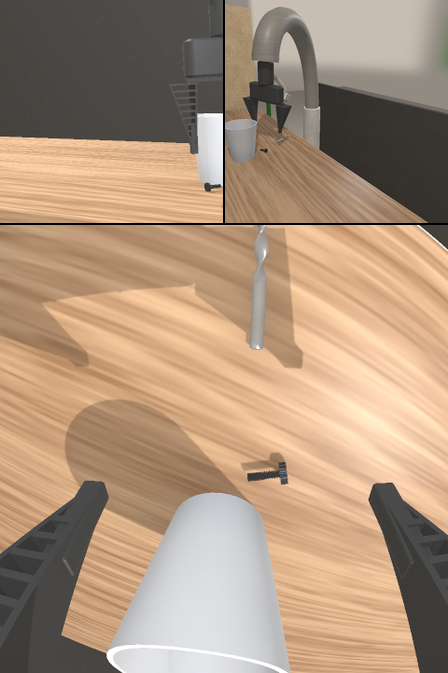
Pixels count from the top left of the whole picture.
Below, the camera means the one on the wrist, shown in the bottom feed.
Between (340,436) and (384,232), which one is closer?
(384,232)

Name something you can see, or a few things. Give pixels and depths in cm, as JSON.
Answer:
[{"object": "bolt", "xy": [269, 475], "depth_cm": 16.5}, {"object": "cup", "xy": [205, 596], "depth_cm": 11.4}]

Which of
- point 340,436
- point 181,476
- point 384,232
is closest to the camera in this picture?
point 384,232

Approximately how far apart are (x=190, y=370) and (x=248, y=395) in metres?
0.031

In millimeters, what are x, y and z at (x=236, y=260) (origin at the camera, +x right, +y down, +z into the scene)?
(5, -80, 116)

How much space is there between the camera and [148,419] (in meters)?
0.162

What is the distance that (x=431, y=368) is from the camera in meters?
0.130

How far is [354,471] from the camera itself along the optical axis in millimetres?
168

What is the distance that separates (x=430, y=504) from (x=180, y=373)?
0.591 feet

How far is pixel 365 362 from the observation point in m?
0.134

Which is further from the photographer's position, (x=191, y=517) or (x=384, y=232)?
(x=191, y=517)

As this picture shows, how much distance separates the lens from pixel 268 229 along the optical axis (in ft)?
0.352

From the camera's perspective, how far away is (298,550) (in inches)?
8.16

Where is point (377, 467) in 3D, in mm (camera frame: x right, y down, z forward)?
(89, 11, 164)

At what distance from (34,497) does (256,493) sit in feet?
0.544

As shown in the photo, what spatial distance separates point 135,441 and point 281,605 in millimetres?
193

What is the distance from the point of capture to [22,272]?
0.120 metres

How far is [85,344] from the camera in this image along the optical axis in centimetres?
14.1
